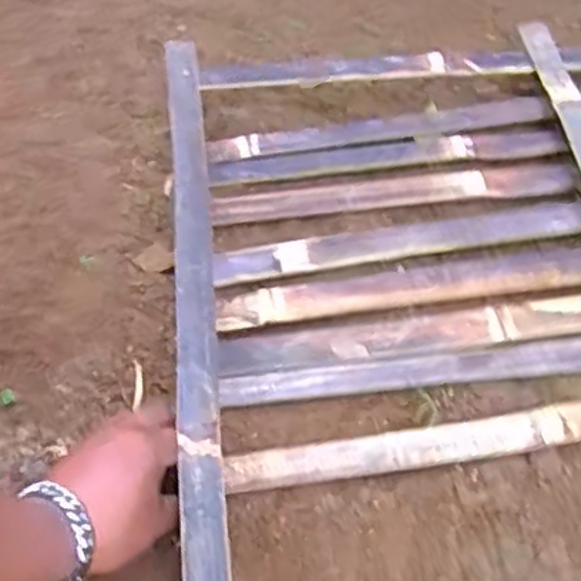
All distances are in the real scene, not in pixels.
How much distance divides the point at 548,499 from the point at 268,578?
210 mm

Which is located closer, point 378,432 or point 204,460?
point 204,460

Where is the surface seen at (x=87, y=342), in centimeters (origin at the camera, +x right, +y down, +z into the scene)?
(-17.0, 4.3, 68.7)

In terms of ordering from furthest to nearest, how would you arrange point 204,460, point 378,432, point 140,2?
point 140,2
point 378,432
point 204,460

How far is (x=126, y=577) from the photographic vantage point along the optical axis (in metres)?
0.58

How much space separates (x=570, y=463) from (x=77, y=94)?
577 millimetres

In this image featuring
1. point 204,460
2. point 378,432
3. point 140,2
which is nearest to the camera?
point 204,460

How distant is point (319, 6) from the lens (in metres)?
0.87

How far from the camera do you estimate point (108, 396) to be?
25.83 inches

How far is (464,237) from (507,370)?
0.13 m

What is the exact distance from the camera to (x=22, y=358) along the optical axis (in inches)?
26.88

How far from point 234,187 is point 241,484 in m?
0.28

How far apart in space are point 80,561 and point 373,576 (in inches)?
8.21

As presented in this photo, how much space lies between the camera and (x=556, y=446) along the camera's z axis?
2.015ft

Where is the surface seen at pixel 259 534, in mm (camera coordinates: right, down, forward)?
(-22, 178, 601)

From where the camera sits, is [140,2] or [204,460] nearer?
[204,460]

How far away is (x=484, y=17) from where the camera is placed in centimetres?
86.3

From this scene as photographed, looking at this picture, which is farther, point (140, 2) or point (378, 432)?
point (140, 2)

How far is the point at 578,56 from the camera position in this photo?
0.80 m

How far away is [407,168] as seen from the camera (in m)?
0.75

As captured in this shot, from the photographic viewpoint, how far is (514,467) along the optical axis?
1.993 feet

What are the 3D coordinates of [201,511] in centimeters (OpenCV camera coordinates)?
(-5.8, 14.4, 53.3)

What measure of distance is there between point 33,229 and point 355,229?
0.30 metres
